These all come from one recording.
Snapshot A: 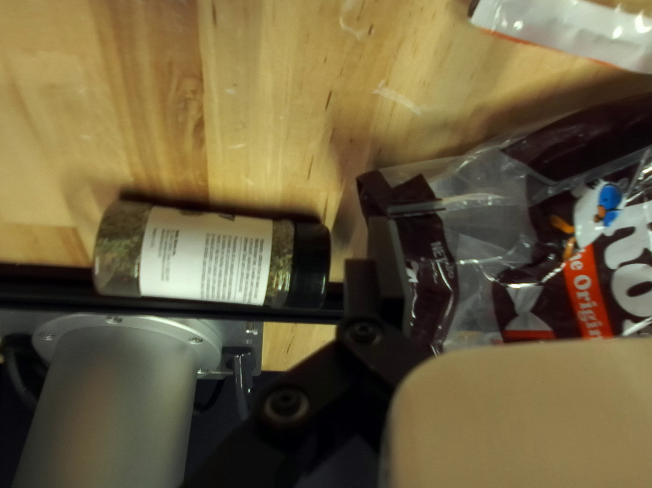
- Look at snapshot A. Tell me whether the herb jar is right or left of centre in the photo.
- Left.
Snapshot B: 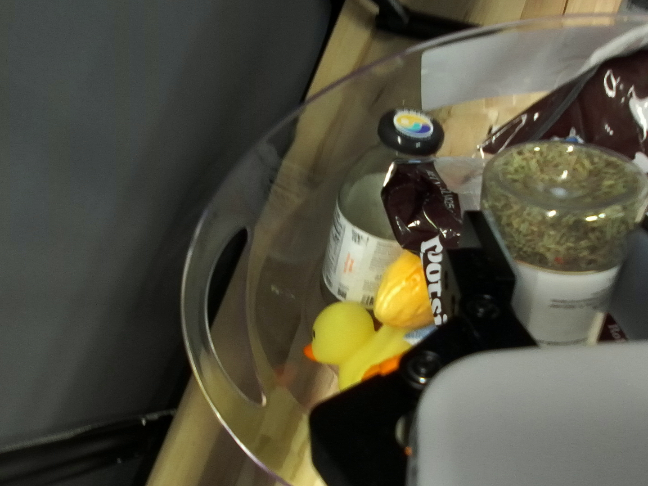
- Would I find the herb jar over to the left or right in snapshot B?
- Right.
